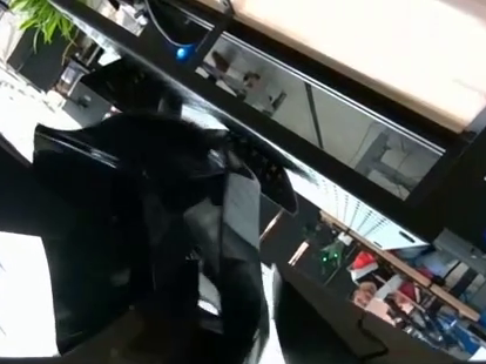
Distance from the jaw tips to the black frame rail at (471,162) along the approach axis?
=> roughly 89 millimetres
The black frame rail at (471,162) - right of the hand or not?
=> yes
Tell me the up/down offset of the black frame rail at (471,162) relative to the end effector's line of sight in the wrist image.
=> up: 16 millimetres
